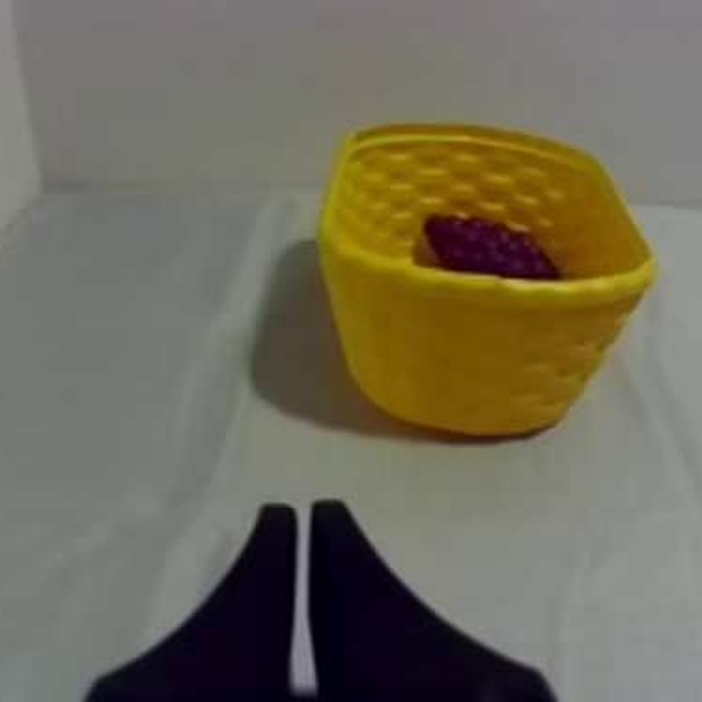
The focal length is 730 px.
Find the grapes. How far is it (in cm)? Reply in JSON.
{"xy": [490, 247], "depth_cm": 49.2}
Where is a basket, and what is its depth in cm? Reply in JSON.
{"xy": [480, 299], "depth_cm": 32.9}
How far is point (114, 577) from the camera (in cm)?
33.5
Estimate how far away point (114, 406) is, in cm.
44.1
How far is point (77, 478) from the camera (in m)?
0.393
